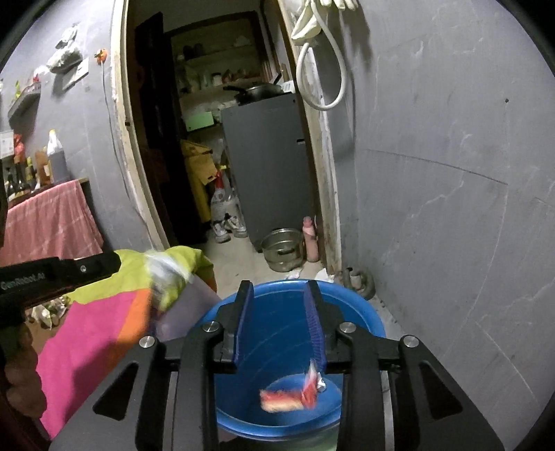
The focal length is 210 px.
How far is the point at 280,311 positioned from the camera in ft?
1.218

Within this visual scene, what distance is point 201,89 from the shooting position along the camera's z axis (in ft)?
5.135

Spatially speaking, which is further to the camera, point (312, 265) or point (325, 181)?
point (312, 265)

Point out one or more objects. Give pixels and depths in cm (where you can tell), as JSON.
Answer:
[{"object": "basin", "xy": [364, 319], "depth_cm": 25.8}, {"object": "red wrapper", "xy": [288, 399]}]

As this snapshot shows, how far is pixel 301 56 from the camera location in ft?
1.562

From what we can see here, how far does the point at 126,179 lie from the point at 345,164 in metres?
0.845

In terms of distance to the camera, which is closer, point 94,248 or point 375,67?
point 375,67

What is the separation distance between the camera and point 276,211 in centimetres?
118.2

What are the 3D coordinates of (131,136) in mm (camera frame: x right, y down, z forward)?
(-544, -358, 617)

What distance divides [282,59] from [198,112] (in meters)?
0.887

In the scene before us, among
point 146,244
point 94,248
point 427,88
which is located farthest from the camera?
point 146,244

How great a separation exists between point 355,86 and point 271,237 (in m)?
0.835

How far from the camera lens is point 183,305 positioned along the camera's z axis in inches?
10.66

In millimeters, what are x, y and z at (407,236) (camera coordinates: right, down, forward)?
(384, 15, 535)

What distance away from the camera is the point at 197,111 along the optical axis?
163.3cm

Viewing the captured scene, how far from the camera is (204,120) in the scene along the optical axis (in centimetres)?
159.0

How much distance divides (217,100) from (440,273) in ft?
6.660

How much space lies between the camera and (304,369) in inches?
16.47
